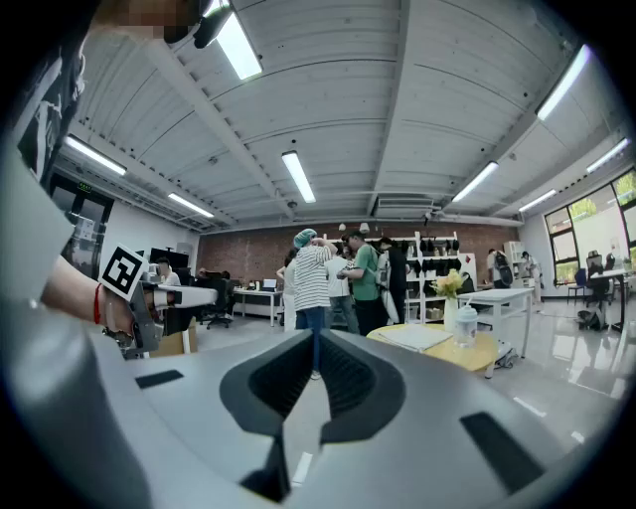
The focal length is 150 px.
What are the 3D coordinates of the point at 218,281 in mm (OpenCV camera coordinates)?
(-1970, 531, 2525)

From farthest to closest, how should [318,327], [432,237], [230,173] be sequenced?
[432,237], [230,173], [318,327]

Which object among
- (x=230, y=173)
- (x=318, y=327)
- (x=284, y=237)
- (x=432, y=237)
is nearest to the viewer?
(x=318, y=327)

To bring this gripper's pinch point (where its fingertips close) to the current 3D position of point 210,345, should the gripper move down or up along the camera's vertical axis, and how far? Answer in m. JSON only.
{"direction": "down", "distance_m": 1.325}

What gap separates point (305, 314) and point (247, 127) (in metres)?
2.499

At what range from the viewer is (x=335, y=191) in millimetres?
3174

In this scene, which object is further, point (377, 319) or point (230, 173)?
point (230, 173)

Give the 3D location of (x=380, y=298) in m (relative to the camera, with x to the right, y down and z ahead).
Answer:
(0.670, 0.504, 1.593)

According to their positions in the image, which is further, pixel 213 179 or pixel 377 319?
pixel 213 179

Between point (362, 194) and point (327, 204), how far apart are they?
36.08 inches

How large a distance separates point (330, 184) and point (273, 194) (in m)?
1.192

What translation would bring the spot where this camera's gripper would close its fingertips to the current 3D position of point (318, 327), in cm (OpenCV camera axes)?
(-1.7, 70.1, 134.1)

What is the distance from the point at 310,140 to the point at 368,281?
2085 millimetres

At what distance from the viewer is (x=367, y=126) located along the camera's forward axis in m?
1.596

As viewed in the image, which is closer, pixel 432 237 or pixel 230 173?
pixel 230 173

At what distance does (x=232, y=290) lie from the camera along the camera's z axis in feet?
9.327

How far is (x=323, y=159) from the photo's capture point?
225.1 cm

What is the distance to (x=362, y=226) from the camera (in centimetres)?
316.0

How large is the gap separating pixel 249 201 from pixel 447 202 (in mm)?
4985

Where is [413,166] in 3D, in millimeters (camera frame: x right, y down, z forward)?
(1688, -1592, 2235)

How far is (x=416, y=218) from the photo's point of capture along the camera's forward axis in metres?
3.572

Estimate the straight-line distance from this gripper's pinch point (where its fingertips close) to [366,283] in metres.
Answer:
1.610

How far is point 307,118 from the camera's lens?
4.975 ft

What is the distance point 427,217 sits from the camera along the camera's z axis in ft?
10.110

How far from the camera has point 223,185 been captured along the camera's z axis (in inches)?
107.64

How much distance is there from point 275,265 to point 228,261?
1.629 m

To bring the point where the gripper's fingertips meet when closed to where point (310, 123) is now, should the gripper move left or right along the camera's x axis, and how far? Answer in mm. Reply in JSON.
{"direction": "left", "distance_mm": 127}
